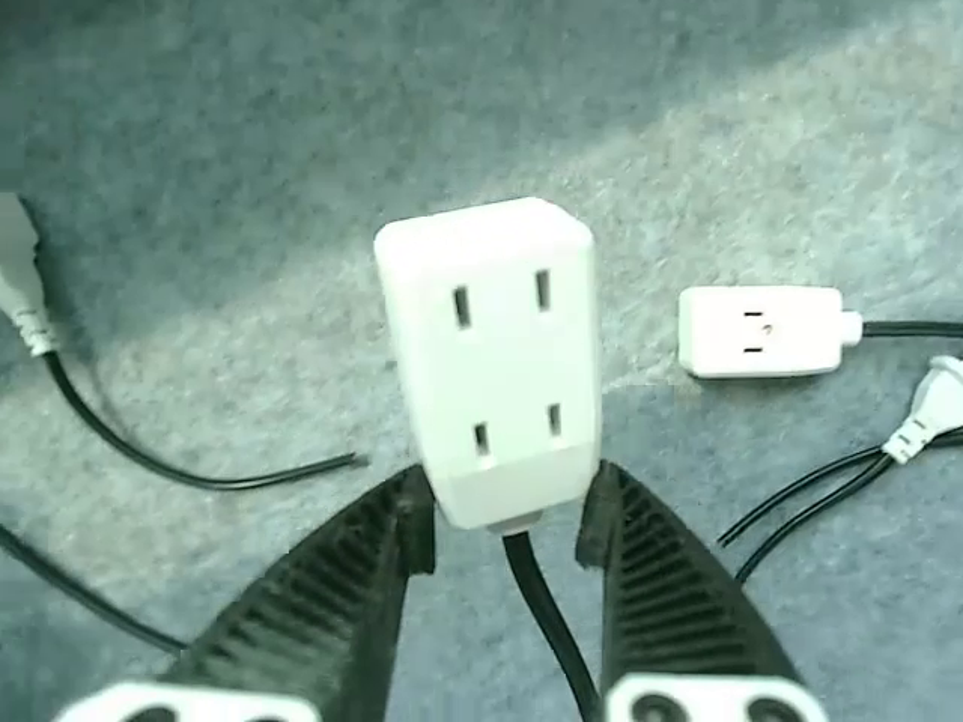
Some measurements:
What's the span of the single outlet along its longest direction?
=> 2.3 in.
Find the true width of the single outlet.
=> 1.2 in.
distance camera the single outlet
=> 8.9 in.
